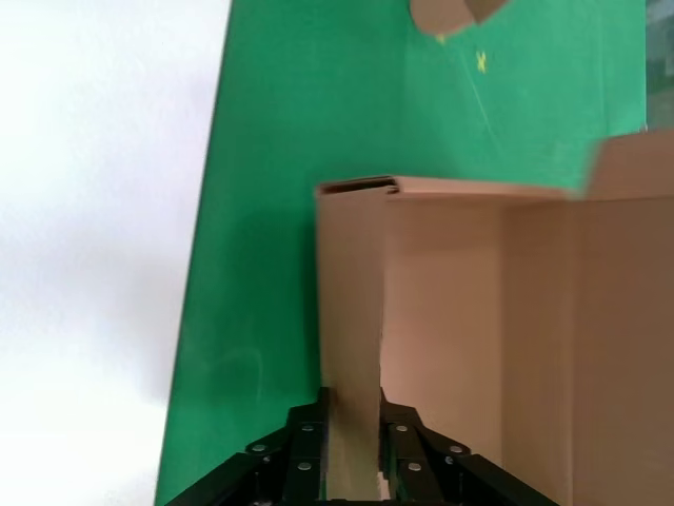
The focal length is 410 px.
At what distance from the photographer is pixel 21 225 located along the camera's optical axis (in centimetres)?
15.8

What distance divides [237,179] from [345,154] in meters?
0.073

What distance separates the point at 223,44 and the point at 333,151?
0.080 metres

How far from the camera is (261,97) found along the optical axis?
0.720 feet

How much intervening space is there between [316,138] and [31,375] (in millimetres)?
175

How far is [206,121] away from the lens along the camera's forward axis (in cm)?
20.3

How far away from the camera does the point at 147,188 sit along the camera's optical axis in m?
0.186

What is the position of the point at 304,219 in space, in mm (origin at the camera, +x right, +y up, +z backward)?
(-19, 20, -230)

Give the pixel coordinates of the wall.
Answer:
[352,295]

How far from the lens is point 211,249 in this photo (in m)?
0.199

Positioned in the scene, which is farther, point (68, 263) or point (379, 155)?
point (379, 155)

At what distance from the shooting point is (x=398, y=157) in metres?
0.278

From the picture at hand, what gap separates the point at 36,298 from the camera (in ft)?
0.521

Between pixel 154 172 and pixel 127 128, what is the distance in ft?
0.071

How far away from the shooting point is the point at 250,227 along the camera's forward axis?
0.692 feet

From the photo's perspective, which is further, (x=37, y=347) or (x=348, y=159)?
(x=348, y=159)

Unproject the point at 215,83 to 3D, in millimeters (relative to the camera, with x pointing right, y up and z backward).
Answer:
(-62, 86, -207)
